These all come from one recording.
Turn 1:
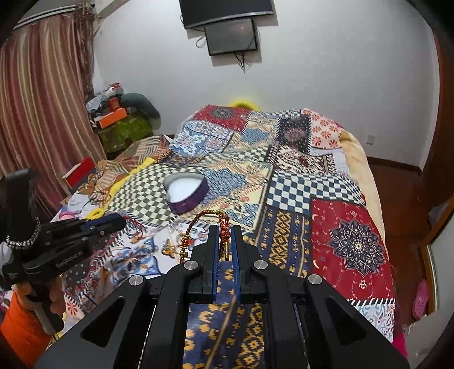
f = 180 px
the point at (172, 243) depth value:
25 cm
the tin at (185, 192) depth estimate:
37 cm
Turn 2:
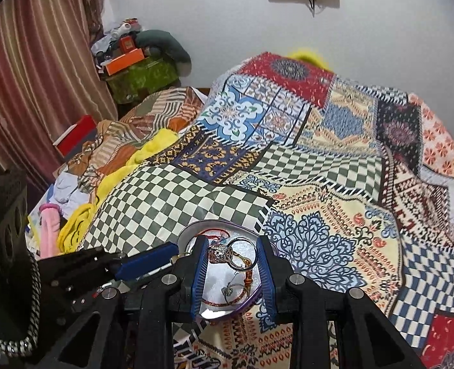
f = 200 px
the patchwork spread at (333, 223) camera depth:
20 cm
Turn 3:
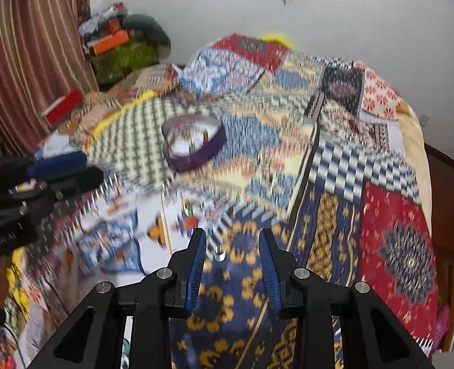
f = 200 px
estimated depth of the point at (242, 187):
22 cm
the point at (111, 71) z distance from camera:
127 cm
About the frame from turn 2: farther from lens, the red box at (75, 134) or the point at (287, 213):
the red box at (75, 134)
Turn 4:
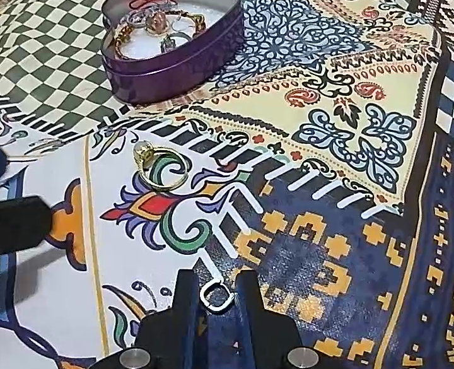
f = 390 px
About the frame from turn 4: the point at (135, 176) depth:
16 cm
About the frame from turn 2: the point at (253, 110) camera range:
41 cm
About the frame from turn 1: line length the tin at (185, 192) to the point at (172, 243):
14 cm
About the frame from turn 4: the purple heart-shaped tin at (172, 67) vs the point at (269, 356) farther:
the purple heart-shaped tin at (172, 67)
